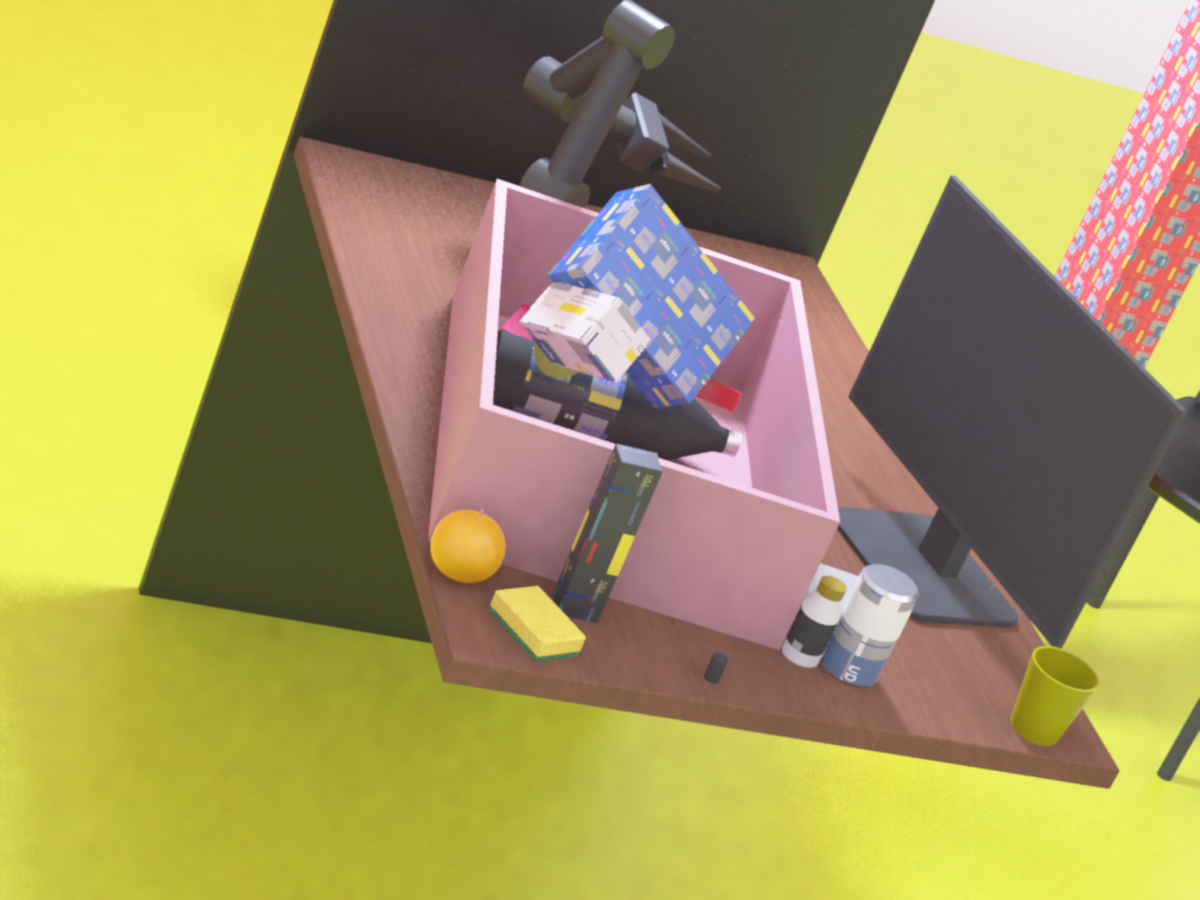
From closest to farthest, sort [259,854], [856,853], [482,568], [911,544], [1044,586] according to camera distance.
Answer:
[482,568] < [1044,586] < [911,544] < [259,854] < [856,853]

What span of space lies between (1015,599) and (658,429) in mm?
455

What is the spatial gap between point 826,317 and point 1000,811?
1.01 meters

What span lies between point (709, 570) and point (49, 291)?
213.2 centimetres

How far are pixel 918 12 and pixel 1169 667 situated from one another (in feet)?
5.57

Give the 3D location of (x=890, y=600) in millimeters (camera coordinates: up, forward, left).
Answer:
(-159, 2817, -307)

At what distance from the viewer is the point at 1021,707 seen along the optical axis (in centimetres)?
290.5

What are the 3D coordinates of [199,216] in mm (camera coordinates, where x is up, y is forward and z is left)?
(446, 5095, 764)

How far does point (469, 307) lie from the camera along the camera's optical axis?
312.4 cm

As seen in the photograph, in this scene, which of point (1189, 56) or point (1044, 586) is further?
point (1189, 56)

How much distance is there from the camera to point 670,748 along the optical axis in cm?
410.0

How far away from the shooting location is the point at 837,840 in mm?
4047

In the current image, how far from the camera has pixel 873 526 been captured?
3194 mm

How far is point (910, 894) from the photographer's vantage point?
3.99 m

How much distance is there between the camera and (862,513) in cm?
321.3

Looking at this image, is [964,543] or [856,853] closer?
[964,543]

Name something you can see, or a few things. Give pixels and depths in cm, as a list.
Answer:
- monitor (1003,429): 304.8 cm
- box (607,532): 273.8 cm

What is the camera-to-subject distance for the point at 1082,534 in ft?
9.56
